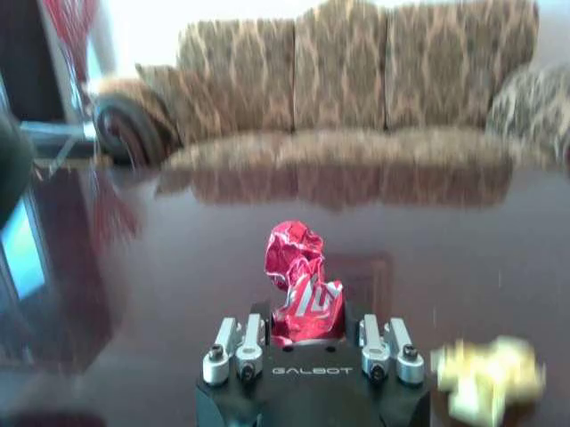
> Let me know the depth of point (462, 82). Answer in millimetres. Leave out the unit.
1557
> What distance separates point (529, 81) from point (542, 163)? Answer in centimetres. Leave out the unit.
49.0
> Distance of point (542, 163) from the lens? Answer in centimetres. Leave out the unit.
105.4
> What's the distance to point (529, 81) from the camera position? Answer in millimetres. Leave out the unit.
1352
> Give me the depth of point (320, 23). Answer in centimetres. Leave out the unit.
167.0
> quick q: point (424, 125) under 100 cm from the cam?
no
